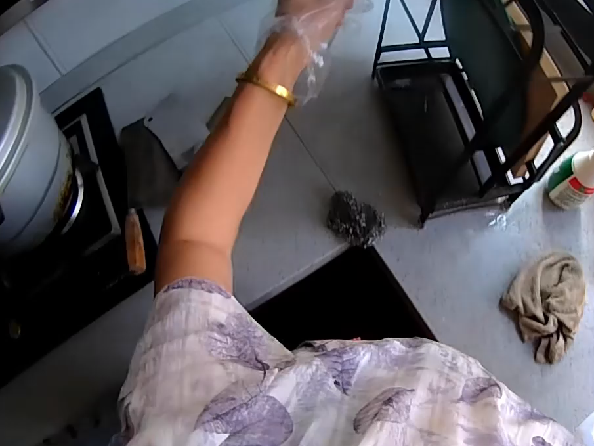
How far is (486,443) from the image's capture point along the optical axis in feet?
0.636

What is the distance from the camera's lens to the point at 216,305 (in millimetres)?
278

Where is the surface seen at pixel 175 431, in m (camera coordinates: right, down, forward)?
(-0.054, 0.085, 0.149)

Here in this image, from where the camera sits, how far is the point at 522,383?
0.502 metres

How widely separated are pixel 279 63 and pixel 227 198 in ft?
0.406

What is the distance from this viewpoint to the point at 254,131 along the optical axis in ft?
1.135

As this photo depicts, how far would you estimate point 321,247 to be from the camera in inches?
23.23

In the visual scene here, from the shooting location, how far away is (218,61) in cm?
76.8

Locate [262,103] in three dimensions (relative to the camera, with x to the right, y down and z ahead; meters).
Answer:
(-0.032, -0.102, 0.338)

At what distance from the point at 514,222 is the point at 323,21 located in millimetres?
455

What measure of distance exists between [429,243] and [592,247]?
304 millimetres

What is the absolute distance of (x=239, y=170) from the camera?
1.158ft

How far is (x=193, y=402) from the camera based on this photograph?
0.183 metres

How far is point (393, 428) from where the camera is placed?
18.9 centimetres

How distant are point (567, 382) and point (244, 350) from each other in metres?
0.536

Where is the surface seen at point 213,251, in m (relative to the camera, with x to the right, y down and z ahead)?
(-0.075, 0.025, 0.358)
